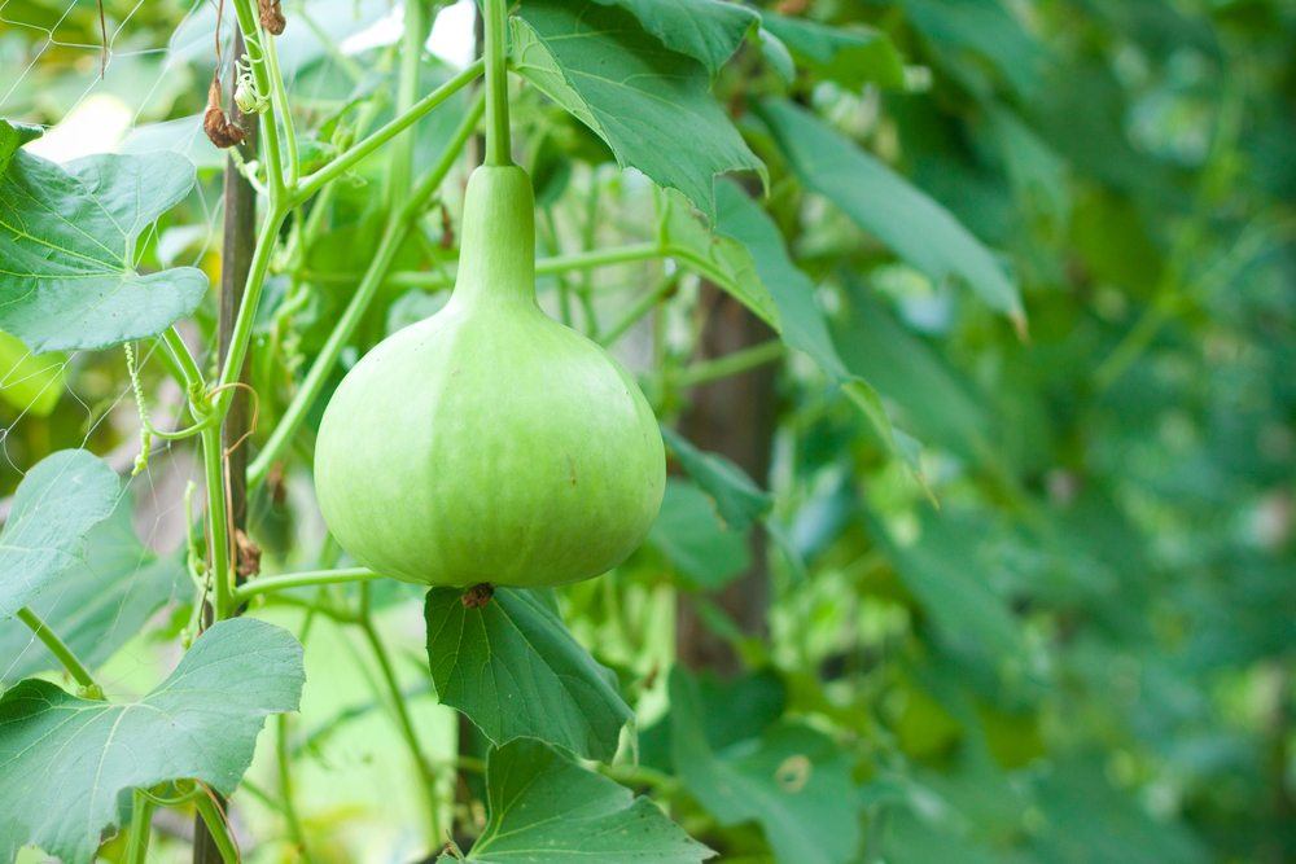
<question>Can you tell me whether the green leaf seen at x=779, y=298 or the sunlit leaf seen at x=889, y=206 is closer to the camera?
[a] the green leaf
[b] the sunlit leaf</question>
<answer>a</answer>
<question>Quick one: is the wooden post seen at x=741, y=443 under 20 cm wide?
[a] No
[b] Yes</question>
<answer>b</answer>
<question>From this photo, how wide is the vine stem seen at x=360, y=302?</question>
<answer>0.9 cm</answer>
